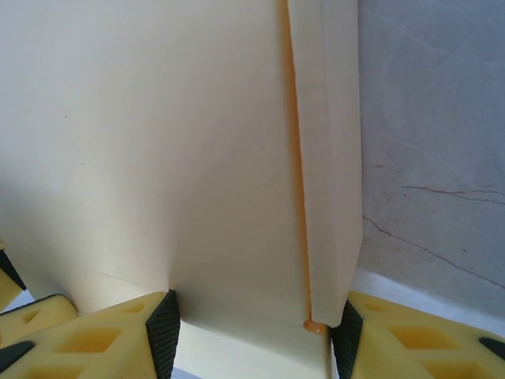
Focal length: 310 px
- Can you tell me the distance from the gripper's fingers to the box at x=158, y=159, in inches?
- 2.0 in, roughly.
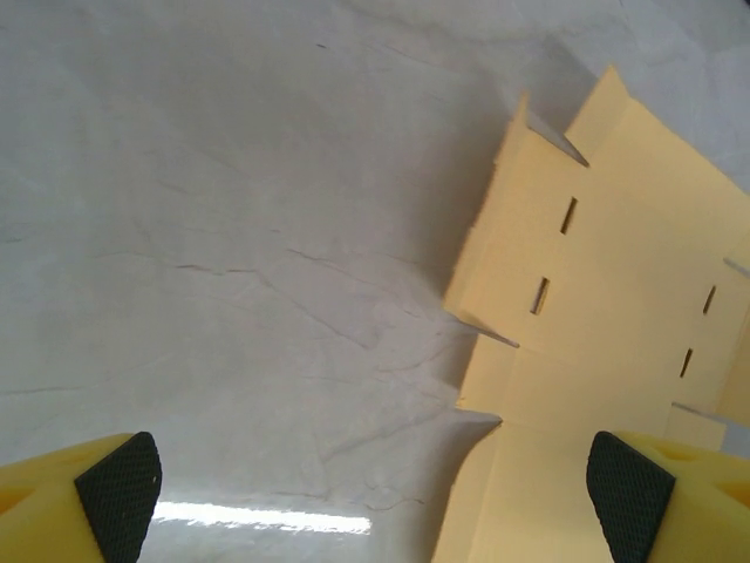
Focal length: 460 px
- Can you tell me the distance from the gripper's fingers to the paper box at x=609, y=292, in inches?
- 9.1 in, roughly.
